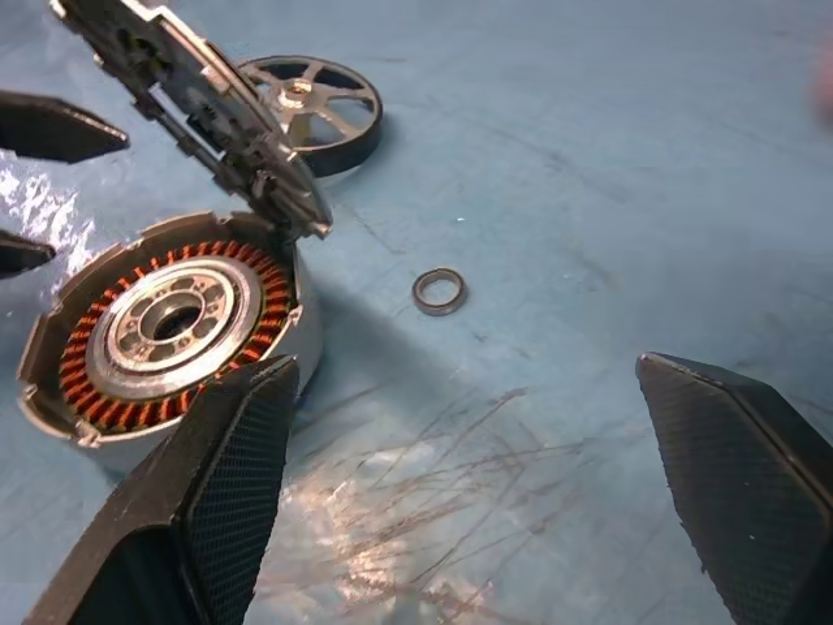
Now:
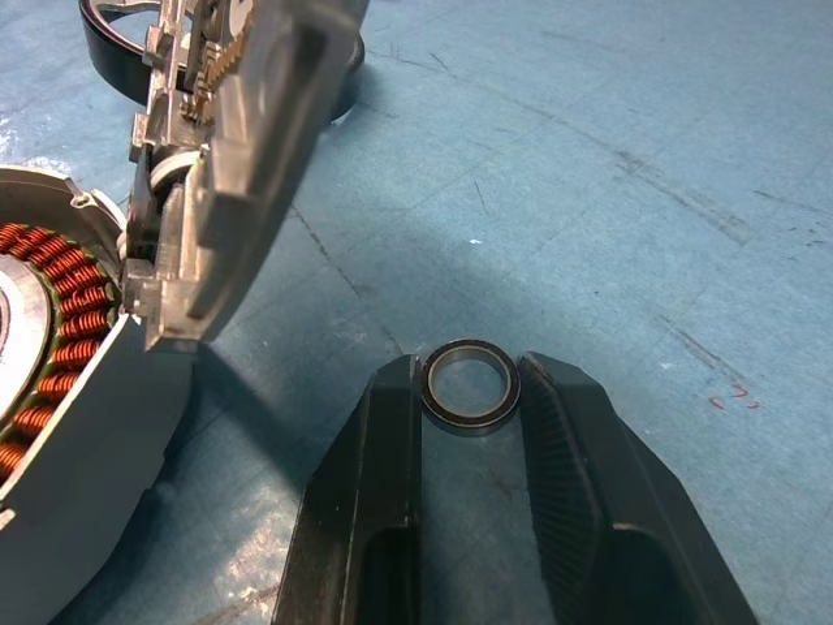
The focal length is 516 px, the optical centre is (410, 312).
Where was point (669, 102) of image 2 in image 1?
[589, 117]
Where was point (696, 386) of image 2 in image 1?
[582, 283]
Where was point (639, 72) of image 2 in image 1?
[571, 97]
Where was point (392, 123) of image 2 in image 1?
[406, 149]
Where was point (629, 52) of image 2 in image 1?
[566, 82]
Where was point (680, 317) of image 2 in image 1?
[577, 249]
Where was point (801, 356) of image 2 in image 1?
[642, 263]
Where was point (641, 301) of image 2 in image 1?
[556, 243]
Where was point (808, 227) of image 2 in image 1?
[663, 191]
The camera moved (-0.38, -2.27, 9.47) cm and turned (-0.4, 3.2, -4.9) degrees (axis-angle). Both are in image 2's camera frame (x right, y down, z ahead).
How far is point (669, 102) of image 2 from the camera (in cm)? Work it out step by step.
Match in image 1: (589, 117)
Lens distortion: small
With the camera's turn undone = (589, 117) rotated by (0.4, -3.2, 4.9) degrees = (574, 131)
Shift in x = 574 - 669 = -95 px
Pixels from centre = 574 - 410 = 164 px
Depth = (focal length * move right - pixels from centre * move ahead) / shift = (516 * (-0.38) - 164 * 9.47) / (-95) = (-196.08 - 1553.08) / (-95) = -1749.16 / (-95) = 18.4 cm
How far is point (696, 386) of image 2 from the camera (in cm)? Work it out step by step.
Match in image 1: (582, 283)
Lens distortion: small
With the camera's turn undone = (582, 283) rotated by (0.4, -3.2, 4.9) degrees = (553, 293)
Shift in x = 553 - 696 = -143 px
Pixels from centre = 553 - 410 = 143 px
Depth = (focal length * move right - pixels from centre * move ahead) / shift = (516 * (-0.38) - 143 * 9.47) / (-143) = (-196.08 - 1354.21) / (-143) = -1550.29 / (-143) = 10.8 cm
